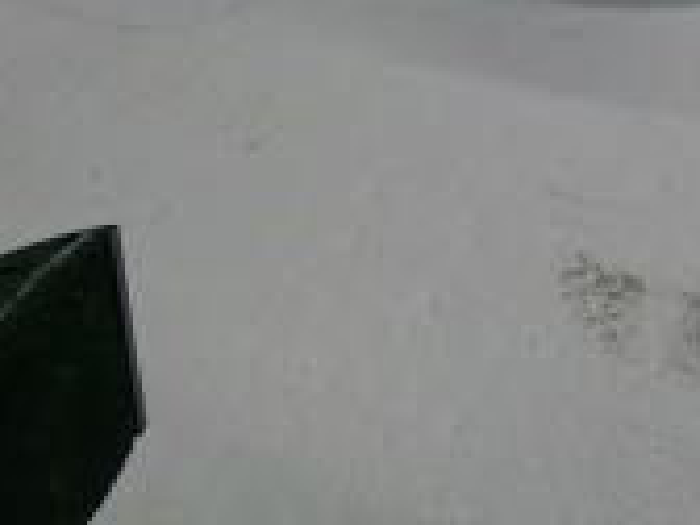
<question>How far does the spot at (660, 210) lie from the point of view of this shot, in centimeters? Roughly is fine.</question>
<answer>20</answer>
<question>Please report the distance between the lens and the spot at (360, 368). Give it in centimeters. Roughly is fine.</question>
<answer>19</answer>
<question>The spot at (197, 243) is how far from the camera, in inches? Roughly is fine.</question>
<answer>9</answer>
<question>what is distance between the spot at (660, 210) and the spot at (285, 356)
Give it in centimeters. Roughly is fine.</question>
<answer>9</answer>
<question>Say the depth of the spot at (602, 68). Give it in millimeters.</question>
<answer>246</answer>
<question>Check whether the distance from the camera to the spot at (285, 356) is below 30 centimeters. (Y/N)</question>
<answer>Y.</answer>
